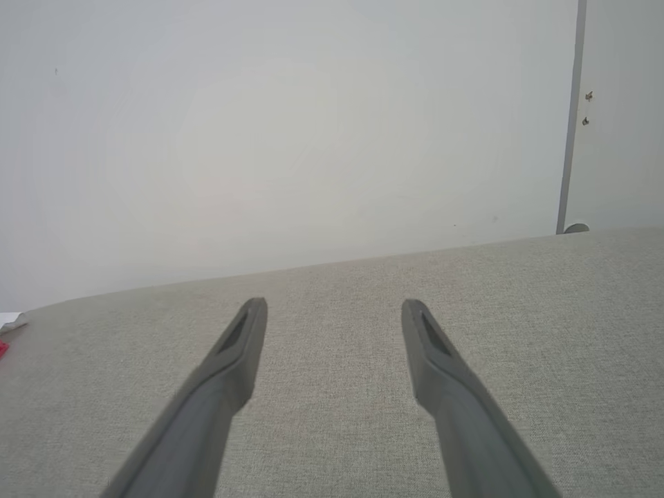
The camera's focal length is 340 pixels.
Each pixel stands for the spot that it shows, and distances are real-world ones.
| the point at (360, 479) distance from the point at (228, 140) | 51 centimeters. |
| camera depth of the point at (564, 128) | 50 centimeters. |
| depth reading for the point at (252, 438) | 24 centimeters. |
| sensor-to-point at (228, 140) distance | 56 centimeters. |
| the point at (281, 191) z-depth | 59 centimeters. |
